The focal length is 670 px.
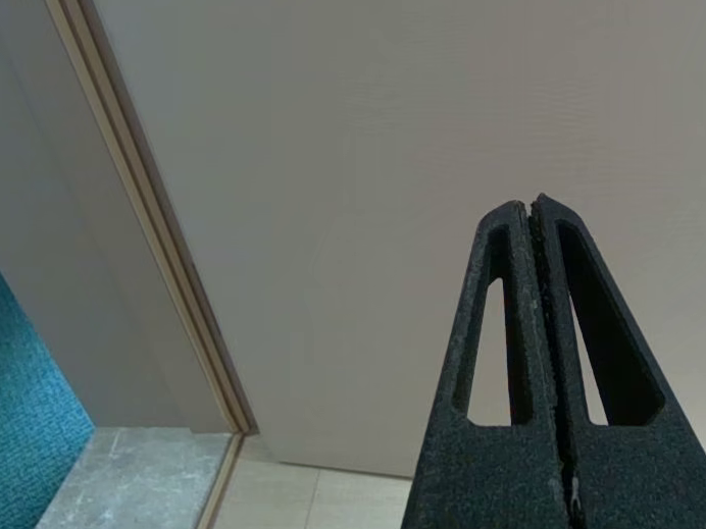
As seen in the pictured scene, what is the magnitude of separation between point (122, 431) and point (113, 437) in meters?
0.015

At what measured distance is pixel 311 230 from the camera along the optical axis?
0.734 m

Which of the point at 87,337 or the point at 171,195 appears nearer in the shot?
the point at 171,195

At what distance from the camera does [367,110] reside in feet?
2.033

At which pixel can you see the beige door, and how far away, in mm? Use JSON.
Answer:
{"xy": [590, 109], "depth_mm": 546}

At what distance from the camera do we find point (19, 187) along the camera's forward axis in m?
0.869

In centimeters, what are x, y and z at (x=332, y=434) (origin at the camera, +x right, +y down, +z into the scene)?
(-2.3, 23.8, 95.7)

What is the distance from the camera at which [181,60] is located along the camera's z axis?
654 mm

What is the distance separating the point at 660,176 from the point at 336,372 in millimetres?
477

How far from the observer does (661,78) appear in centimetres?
50.8

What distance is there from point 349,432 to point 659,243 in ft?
1.691

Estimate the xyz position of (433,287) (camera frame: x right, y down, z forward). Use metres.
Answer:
(0.091, 0.026, 0.728)

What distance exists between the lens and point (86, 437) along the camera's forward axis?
118.5cm

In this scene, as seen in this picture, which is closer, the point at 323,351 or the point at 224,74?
the point at 224,74

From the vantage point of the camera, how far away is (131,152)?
2.517 ft

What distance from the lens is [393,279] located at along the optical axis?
2.423 feet

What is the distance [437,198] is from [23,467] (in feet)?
2.907
